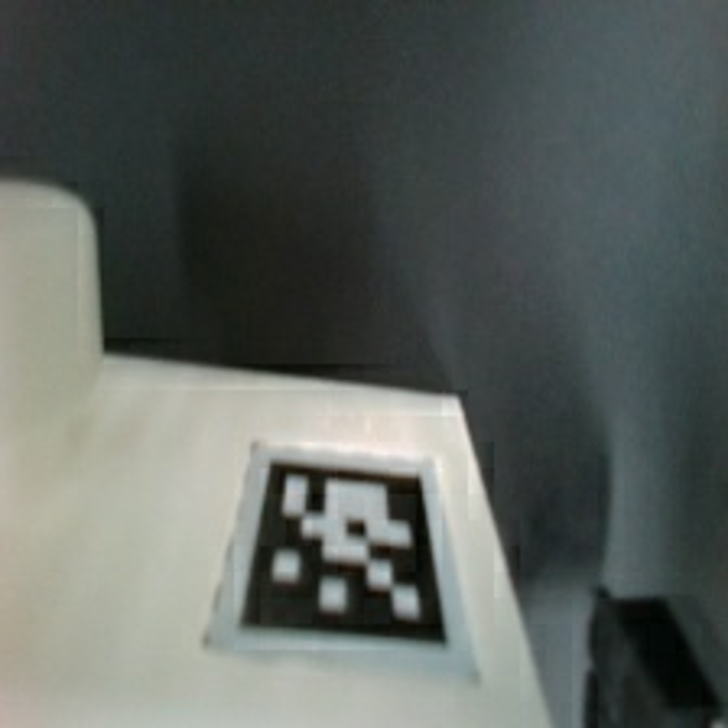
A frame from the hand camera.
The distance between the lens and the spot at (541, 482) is 85 millimetres.
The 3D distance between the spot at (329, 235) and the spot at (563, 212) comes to 35 millimetres.
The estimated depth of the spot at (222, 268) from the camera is 78 millimetres.
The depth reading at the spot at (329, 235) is 77 millimetres.
